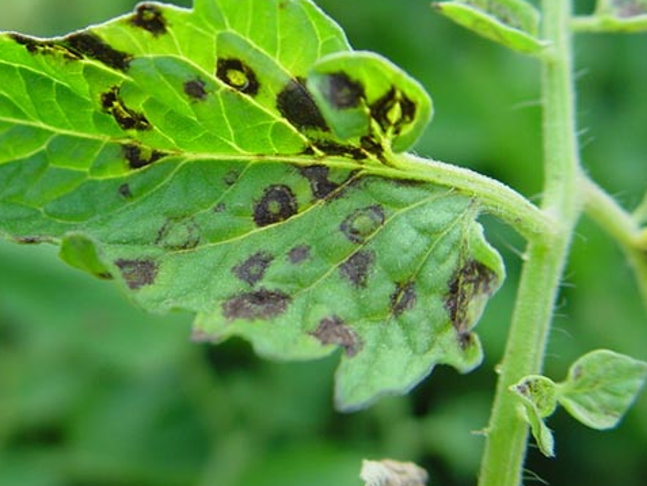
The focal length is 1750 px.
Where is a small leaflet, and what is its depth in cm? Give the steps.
Location: (497, 19)
Opposite edges: (437, 2), (547, 42)
Apparent size = sqrt((547 - 437)^2 + (42 - 2)^2) = 117 px
Real size ≈ 1.0 cm
Distance from the camera = focal length * real size / apparent size = 1750 * 1.0 / 117 = 15.0 cm
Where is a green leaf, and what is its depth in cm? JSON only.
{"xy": [206, 175], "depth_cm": 15.0}
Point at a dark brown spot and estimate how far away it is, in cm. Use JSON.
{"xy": [465, 295], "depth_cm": 14.6}
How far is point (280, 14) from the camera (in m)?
0.14
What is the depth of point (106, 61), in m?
0.15
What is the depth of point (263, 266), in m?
0.15
